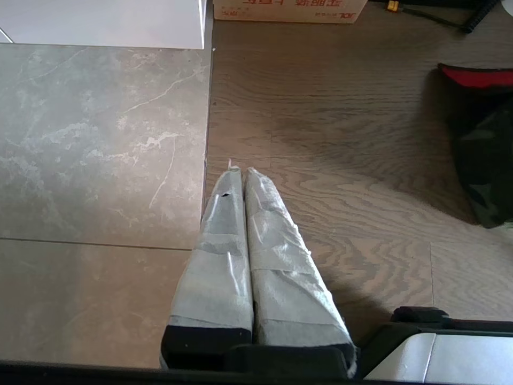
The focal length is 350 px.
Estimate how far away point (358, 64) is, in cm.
74.0
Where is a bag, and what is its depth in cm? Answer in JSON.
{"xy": [503, 161], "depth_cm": 57.7}
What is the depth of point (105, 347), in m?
0.629
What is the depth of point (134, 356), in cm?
62.3
